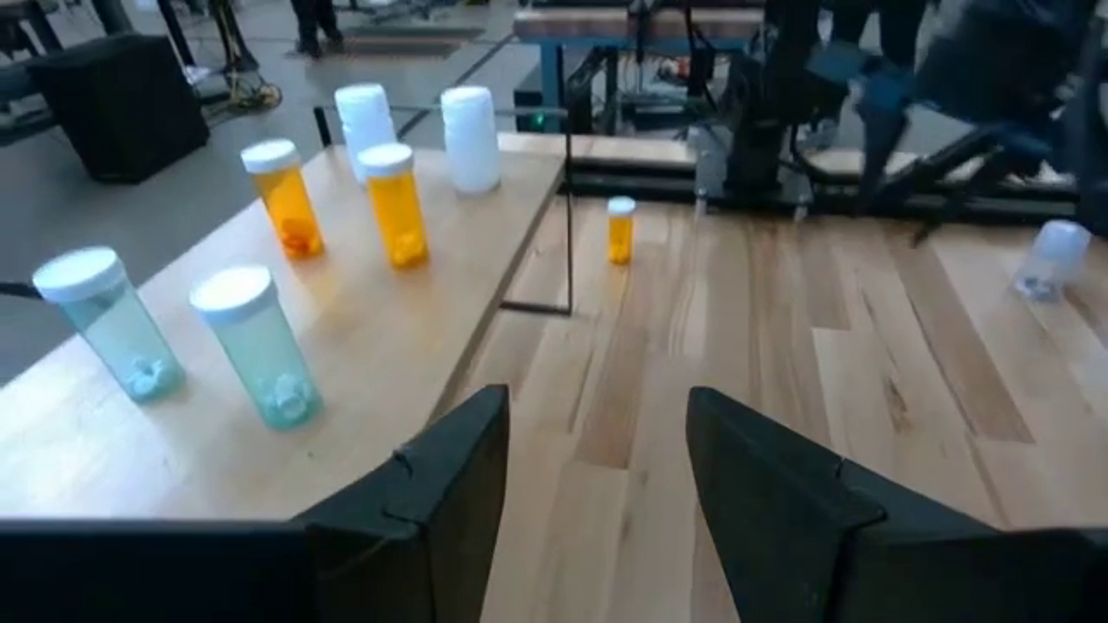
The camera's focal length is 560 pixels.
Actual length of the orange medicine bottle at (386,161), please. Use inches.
about 2.5 inches

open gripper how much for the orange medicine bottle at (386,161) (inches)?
about 0.9 inches

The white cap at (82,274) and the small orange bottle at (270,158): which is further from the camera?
the small orange bottle

